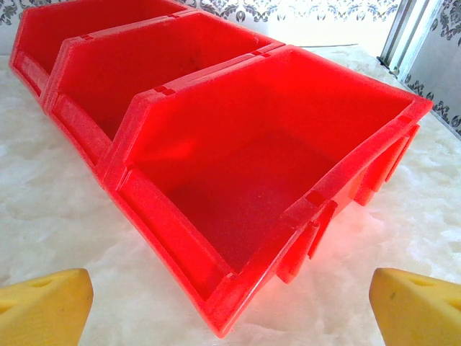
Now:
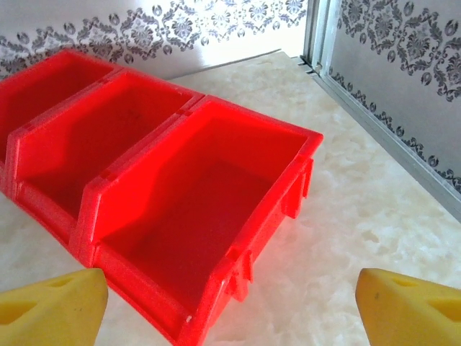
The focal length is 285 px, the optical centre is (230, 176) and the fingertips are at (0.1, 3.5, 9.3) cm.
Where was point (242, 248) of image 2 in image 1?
[325, 196]
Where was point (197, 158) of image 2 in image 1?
[259, 115]
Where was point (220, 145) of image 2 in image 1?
[287, 108]
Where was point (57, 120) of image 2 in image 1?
[117, 37]
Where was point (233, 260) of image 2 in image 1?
[313, 205]
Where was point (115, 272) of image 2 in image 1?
[145, 204]
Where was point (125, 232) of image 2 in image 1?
[163, 168]
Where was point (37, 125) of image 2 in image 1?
[95, 36]
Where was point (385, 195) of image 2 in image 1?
out of view
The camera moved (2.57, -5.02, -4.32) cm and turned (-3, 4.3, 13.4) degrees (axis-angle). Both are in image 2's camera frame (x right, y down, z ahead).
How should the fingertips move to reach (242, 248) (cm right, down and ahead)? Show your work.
Same point in image 1: (325, 196)
Lens distortion: small
Corrected for the turn = (325, 196) rotated by (3, -4.3, -13.4) degrees = (302, 161)
Parallax in y = 161 - 248 = -87 px
Pixels from centre = 161 - 176 = -15 px
Depth = (focal length × move down - pixels from centre × move ahead) / parallax = (285 × (-5.02) - (-15) × (-4.32)) / (-87) = (-1430.7 - 64.8) / (-87) = -1495.5 / (-87) = 17.2 cm
Right of the camera = (x - centre x) × depth / focal length = (242 - 230) × 17.2 / 285 = 0.7 cm
Down from the camera = (y - centre y) × depth / focal length = (248 - 176) × 17.2 / 285 = 4.3 cm
Offset = (right, down, depth) - fingertips = (0.7, 4.3, 17.2) - (0.1, 3.5, 9.3) = (0.6, 0.8, 7.9) cm
Is that point where the fingertips would close? no
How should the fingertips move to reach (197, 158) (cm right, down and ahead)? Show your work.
Same point in image 1: (259, 115)
Lens distortion: small
Corrected for the turn = (259, 115) rotated by (3, -4.3, -13.4) degrees = (221, 97)
Parallax in y = 97 - 158 = -61 px
Pixels from centre = 97 - 176 = -79 px
Depth = (focal length × move down - pixels from centre × move ahead) / parallax = (285 × (-5.02) - (-79) × (-4.32)) / (-61) = (-1430.7 - 341.28) / (-61) = -1771.98 / (-61) = 29.0 cm
Right of the camera = (x - centre x) × depth / focal length = (197 - 230) × 29.0 / 285 = -3.4 cm
Down from the camera = (y - centre y) × depth / focal length = (158 - 176) × 29.0 / 285 = -1.8 cm
Offset = (right, down, depth) - fingertips = (-3.4, -1.8, 29.0) - (0.1, 3.5, 9.3) = (-3.5, -5.3, 19.7) cm
Is that point where the fingertips would close? no
